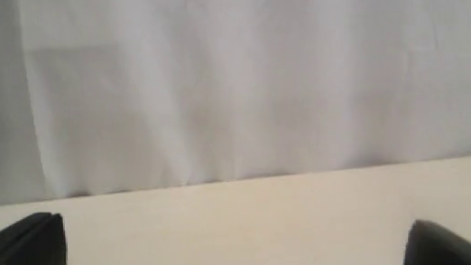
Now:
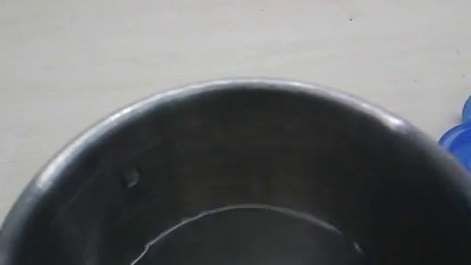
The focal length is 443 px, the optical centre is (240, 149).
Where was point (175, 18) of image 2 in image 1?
[191, 261]
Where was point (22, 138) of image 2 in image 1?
out of view
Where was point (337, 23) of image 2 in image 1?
[305, 263]
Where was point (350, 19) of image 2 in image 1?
[315, 259]
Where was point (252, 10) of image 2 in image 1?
[245, 253]
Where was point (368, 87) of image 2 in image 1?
out of view
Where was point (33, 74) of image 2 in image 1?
out of view
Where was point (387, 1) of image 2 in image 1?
[340, 244]
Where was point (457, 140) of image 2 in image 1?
out of view
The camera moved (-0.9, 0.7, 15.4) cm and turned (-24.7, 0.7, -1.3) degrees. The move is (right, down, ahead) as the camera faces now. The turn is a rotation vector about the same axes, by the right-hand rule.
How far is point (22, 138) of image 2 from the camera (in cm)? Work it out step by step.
In image 1: out of view, so can't triangulate
Depth ≈ 26.6 cm
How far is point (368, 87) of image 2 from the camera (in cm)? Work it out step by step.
In image 1: out of view, so can't triangulate
Depth ≈ 29.5 cm
